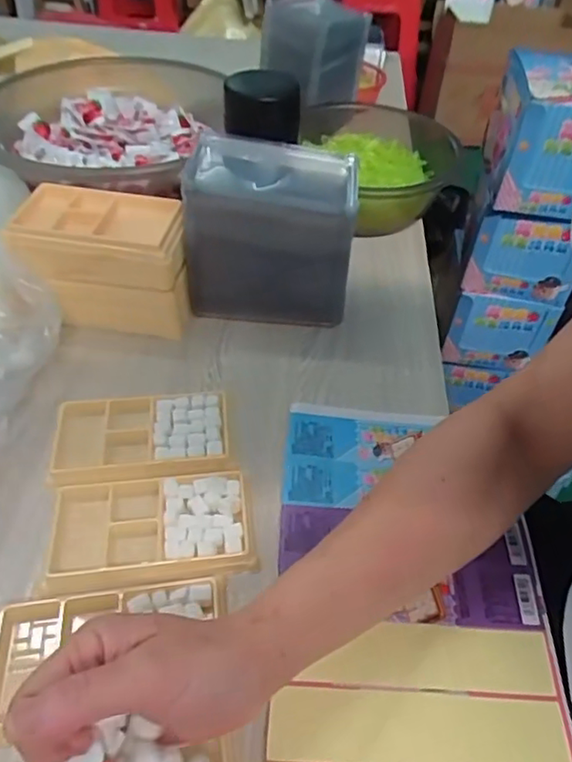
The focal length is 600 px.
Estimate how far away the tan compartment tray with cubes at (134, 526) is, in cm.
40.2
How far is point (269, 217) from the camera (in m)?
0.495
